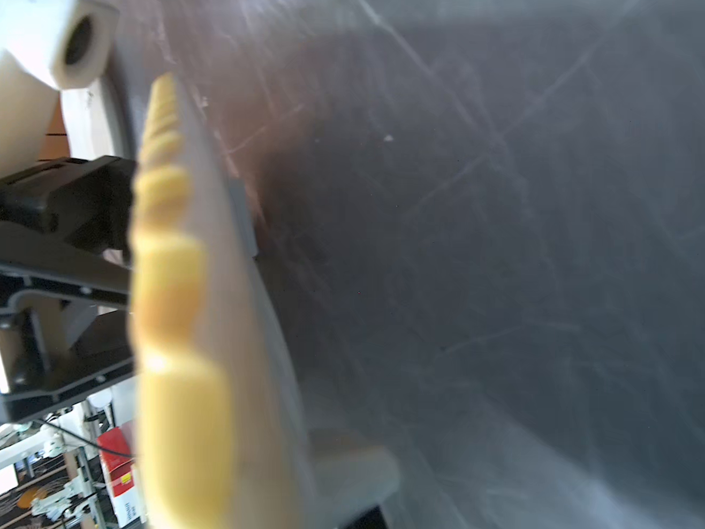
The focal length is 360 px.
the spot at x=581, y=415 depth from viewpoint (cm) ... 10.1
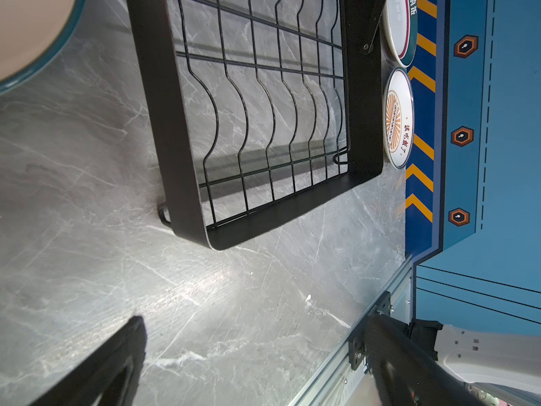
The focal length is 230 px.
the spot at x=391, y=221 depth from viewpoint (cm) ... 57.8
